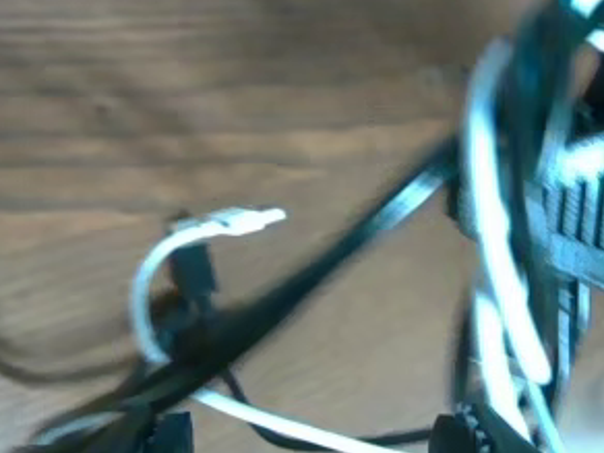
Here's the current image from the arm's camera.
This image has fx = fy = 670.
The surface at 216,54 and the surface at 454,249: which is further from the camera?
surface at 454,249

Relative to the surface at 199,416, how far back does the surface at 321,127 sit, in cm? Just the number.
7.1

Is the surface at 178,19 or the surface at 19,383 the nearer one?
surface at 19,383

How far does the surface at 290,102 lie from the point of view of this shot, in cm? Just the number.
34.6

